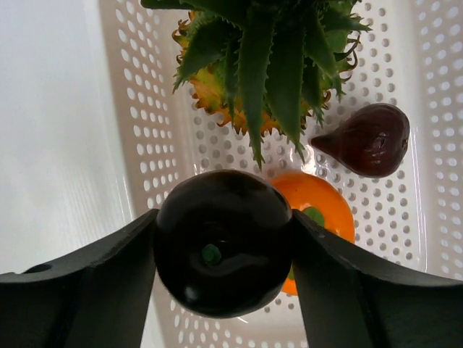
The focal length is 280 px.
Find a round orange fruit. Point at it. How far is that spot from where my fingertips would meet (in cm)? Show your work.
Where the fingertips would meet: at (224, 215), depth: about 14.9 cm
Round orange fruit: at (323, 209), depth: about 18.4 cm
Forward = object depth - fingertip depth = 18.4 - 14.9 = 3.5 cm
Right of the fingertips: about 6.3 cm
Down from the fingertips: about 0.2 cm
Straight-line distance = sqrt(forward^2 + right^2 + down^2) = sqrt(3.5^2 + 6.3^2 + 0.2^2) = 7.2 cm
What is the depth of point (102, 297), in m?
0.080
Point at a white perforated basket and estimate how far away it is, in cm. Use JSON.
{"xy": [137, 109], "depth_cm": 17.9}
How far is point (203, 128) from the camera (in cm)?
23.7
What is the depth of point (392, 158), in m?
0.192
